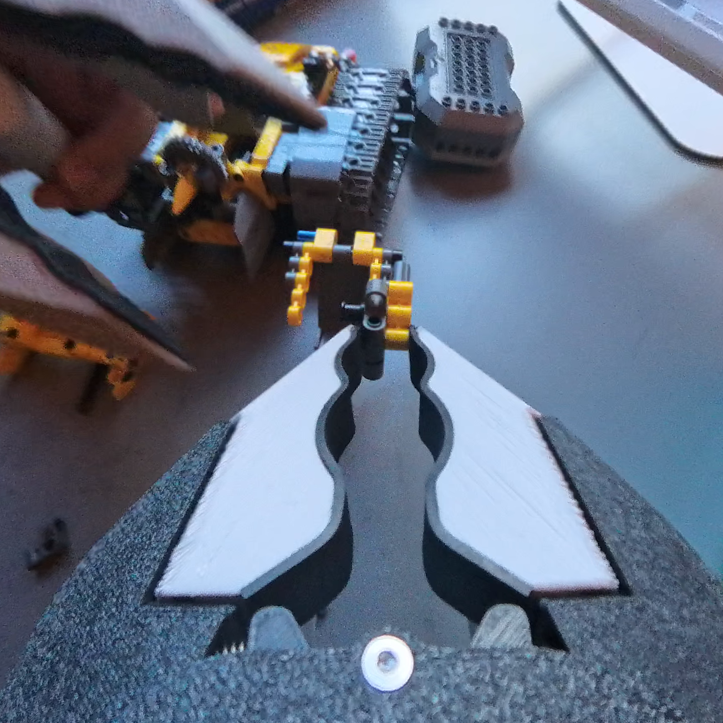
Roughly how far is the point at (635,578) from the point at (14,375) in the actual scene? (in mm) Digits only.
295

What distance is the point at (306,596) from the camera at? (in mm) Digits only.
68

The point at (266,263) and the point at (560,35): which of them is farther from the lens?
point at (560,35)

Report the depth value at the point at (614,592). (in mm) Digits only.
60

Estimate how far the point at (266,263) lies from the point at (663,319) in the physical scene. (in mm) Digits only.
217

